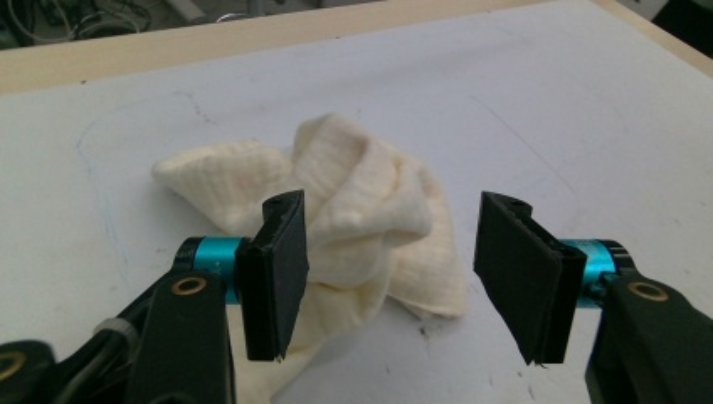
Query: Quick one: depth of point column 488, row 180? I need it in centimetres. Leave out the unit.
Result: 25.9
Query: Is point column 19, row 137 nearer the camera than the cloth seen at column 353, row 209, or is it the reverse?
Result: cloth seen at column 353, row 209
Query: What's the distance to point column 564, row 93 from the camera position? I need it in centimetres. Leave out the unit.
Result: 34.7
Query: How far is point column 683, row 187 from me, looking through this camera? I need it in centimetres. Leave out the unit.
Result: 29.5
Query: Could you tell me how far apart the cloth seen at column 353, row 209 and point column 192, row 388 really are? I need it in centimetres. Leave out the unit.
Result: 8.1
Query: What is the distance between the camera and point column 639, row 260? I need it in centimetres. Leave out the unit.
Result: 24.1
